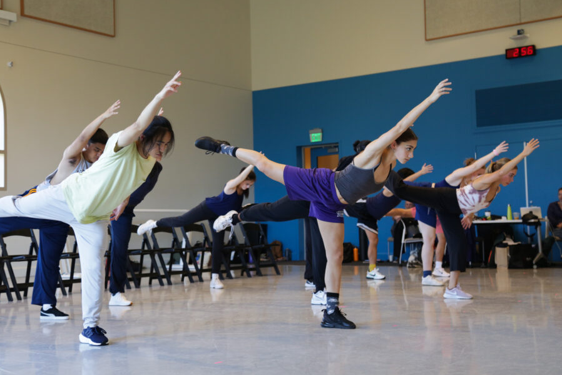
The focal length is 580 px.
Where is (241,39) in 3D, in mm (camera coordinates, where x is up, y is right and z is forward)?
(3693, -974, 14429)

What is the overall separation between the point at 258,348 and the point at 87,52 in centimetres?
917

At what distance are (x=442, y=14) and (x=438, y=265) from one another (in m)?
6.56

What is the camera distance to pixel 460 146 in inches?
462

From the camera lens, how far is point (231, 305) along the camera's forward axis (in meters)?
5.29

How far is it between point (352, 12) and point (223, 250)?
24.5 ft

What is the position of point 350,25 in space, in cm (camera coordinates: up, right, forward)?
(368, 159, 1323)

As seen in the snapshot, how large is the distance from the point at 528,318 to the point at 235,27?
37.9 ft

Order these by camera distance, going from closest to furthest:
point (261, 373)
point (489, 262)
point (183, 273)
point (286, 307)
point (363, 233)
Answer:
point (261, 373) < point (286, 307) < point (183, 273) < point (489, 262) < point (363, 233)

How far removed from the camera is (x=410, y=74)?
12389mm

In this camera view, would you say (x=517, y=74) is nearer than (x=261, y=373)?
No

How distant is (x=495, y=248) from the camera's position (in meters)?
9.93

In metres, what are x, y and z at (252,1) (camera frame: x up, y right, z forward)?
(4.72, -0.72, 14.72)

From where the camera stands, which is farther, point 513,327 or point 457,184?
point 457,184

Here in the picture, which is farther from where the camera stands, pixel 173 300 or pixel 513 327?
pixel 173 300

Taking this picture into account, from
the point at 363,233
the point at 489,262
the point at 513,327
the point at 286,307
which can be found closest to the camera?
the point at 513,327

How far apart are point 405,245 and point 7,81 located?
7685 mm

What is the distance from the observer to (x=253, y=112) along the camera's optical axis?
1468 centimetres

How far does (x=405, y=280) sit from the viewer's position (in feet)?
24.5

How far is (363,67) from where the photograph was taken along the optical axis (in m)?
13.1

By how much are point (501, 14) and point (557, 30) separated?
108cm

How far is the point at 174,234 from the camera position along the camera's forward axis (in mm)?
8465

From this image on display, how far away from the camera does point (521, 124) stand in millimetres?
11180
